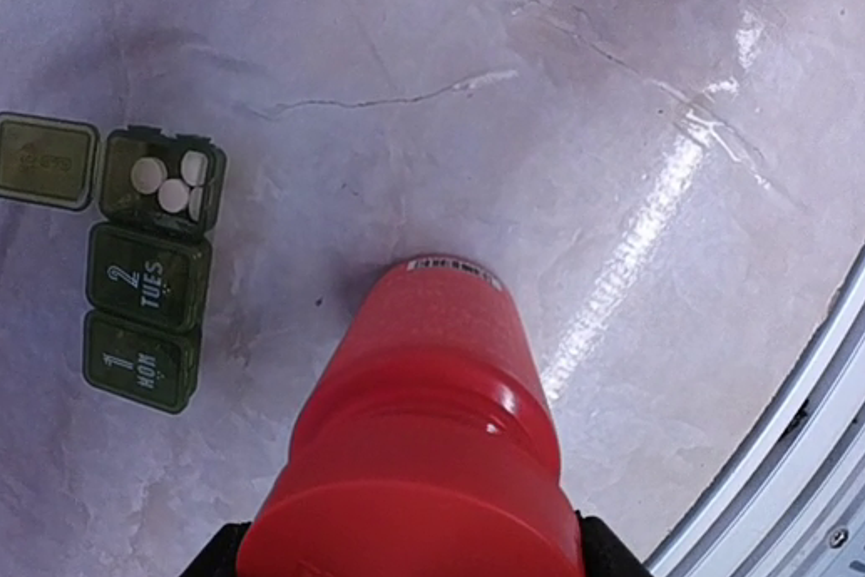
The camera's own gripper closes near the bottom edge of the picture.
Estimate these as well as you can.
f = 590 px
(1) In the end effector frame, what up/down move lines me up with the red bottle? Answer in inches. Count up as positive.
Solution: +1
